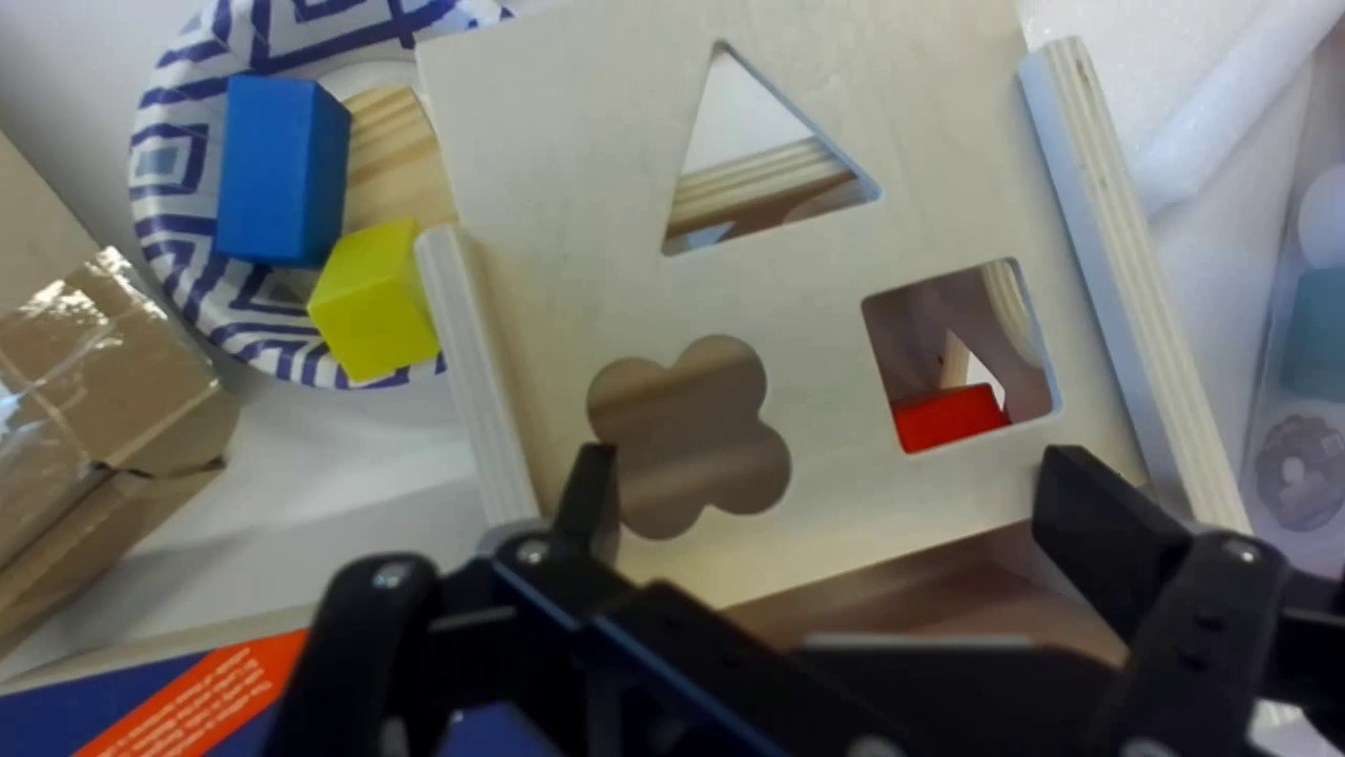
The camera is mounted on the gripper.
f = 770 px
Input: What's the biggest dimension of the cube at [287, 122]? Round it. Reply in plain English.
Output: In real life, the cube at [287, 122] is about 6 centimetres long.
